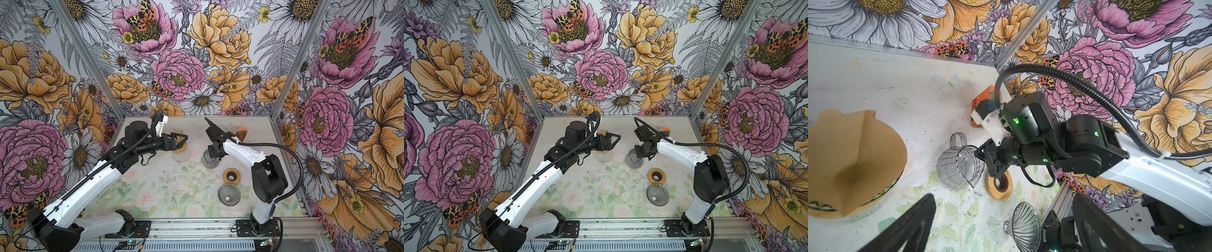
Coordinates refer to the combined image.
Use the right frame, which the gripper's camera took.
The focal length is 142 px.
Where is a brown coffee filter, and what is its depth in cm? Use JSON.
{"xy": [851, 163], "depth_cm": 18.7}
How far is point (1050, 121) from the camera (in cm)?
20.8
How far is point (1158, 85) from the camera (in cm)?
49.1
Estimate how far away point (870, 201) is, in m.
0.149
